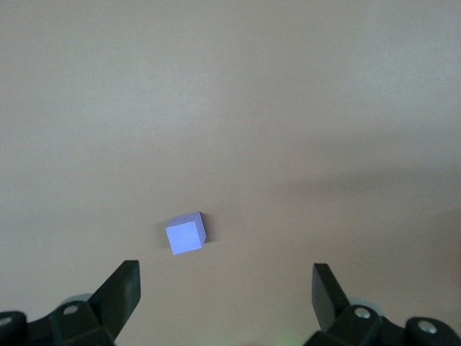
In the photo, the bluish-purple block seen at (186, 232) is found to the left of the gripper.
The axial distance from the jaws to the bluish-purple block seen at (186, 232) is 414 millimetres.
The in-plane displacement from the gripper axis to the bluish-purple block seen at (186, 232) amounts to 108 millimetres to the left and 105 millimetres down.
